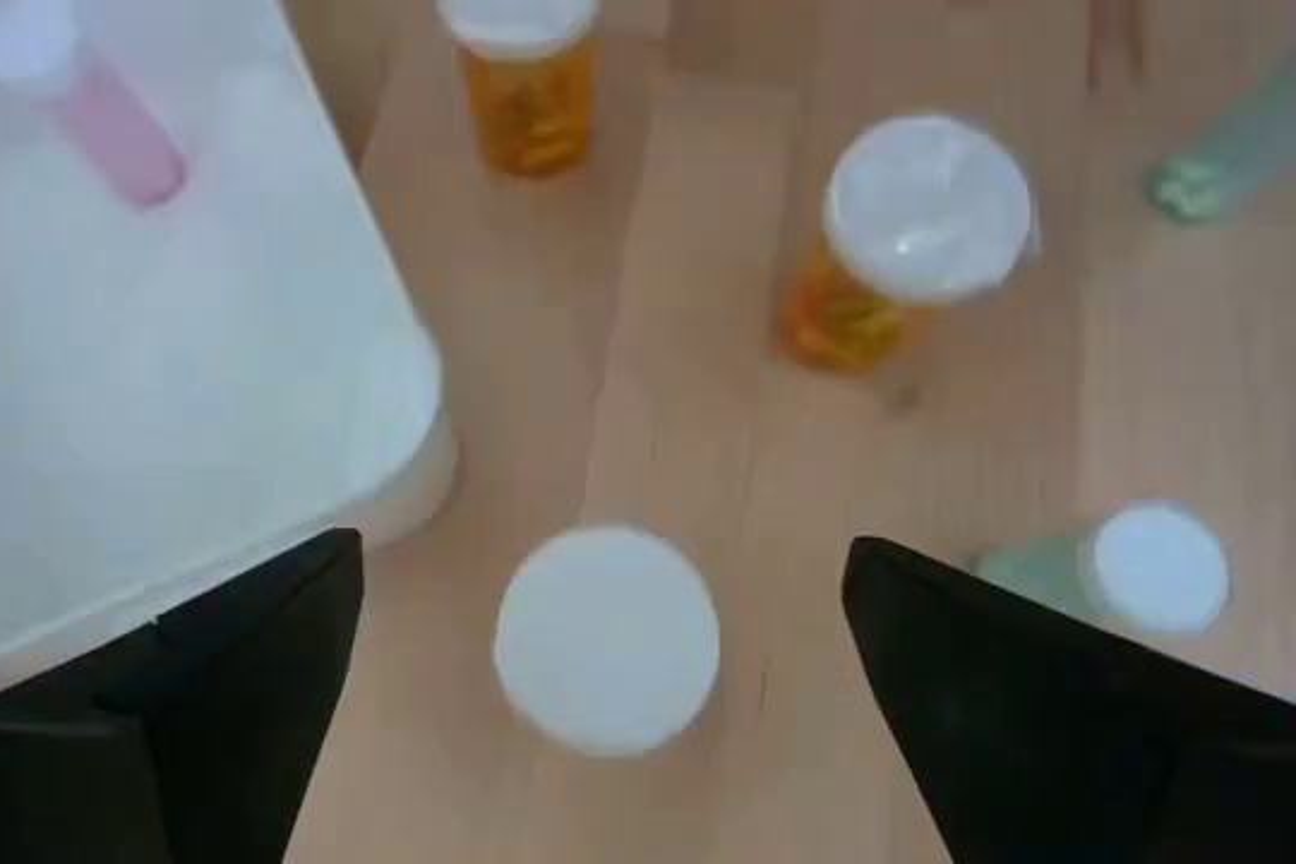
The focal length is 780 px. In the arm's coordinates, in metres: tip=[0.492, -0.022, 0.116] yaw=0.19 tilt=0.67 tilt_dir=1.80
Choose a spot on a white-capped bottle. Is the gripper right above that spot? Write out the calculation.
White-capped bottle: pixel (606, 642)
Where the gripper would land: (595, 611)
Gap right in the picture ≈ 0.002 m
Gap up in the picture ≈ -0.006 m
Picture right, in the arm's axes = (cos(yaw), sin(yaw)) = (cos(0.19), sin(0.19)) = (0.982, 0.189)
Picture up, in the arm's axes = (-sin(yaw), cos(yaw)) = (-0.189, 0.982)
Move = gap right * picture right + gap up * picture up = 0.002 * (0.982, 0.189) + (-0.006) * (-0.189, 0.982) = (0.003, -0.006) m
New position = tip + move = (0.492, -0.022) + (0.003, -0.006) = (0.495, -0.028) m
Distance to move = sqrt(0.003^2 + (-0.006)^2) = 0.007 m
Lined up (within 0.02 m)? 0.007 < 0.02, so yes
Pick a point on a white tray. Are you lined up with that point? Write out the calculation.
White tray: pixel (51, 382)
Where the gripper would land: (595, 611)
Gap right in the picture ≈ -0.166 m
Gap up in the picture ≈ 0.077 m
Picture right, in the arm's axes = (cos(yaw), sin(yaw)) = (cos(0.19), sin(0.19)) = (0.982, 0.189)
Picture up, in the arm's axes = (-sin(yaw), cos(yaw)) = (-0.189, 0.982)
Move = gap right * picture right + gap up * picture up = -0.166 * (0.982, 0.189) + 0.077 * (-0.189, 0.982) = (-0.178, 0.044) m
New position = tip + move = (0.492, -0.022) + (-0.178, 0.044) = (0.314, 0.022) m
Distance to move = sqrt((-0.178)^2 + 0.044^2) = 0.183 m
Lined up (within 0.02 m)? 0.183 >= 0.02, so no
